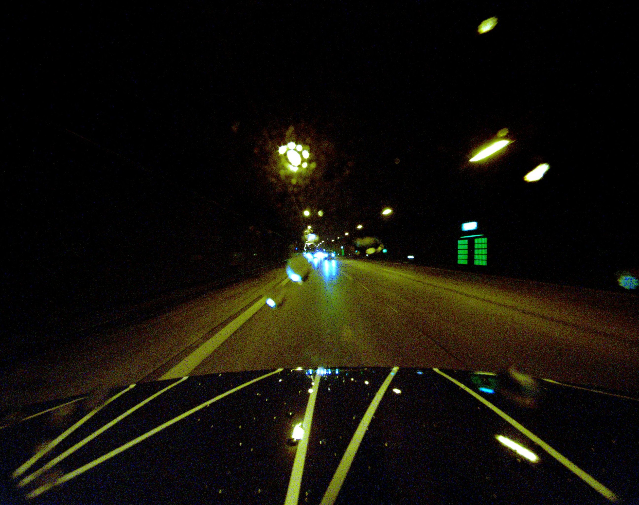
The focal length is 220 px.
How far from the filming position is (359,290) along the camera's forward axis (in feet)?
30.8

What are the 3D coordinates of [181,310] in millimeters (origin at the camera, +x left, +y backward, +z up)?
(4363, -7048, -1725)

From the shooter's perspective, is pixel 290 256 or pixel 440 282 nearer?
pixel 440 282

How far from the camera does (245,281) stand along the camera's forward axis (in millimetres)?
13709

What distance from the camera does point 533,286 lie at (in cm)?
875

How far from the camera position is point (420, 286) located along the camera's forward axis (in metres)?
9.79

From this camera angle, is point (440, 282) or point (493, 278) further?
point (493, 278)

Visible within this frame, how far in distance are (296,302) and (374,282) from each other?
17.3 feet

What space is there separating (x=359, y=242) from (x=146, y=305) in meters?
48.6

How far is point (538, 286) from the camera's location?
28.5 ft

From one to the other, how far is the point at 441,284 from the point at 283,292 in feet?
23.0

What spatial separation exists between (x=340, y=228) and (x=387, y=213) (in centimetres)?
1402

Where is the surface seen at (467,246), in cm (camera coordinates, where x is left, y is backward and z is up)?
(-1048, -1602, 61)

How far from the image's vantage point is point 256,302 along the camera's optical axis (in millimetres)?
7680

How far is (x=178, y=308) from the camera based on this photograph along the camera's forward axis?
7.25m

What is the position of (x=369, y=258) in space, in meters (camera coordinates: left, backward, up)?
(-8.96, -41.22, -0.57)

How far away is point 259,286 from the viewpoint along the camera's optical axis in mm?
11640

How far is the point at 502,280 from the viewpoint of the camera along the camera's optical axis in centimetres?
1045

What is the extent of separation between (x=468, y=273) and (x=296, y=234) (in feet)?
117

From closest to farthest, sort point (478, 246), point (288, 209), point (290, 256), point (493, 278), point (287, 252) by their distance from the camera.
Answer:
point (493, 278), point (478, 246), point (288, 209), point (287, 252), point (290, 256)

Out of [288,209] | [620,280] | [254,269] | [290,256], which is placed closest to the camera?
[620,280]

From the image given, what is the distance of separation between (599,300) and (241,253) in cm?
1672

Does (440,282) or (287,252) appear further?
(287,252)
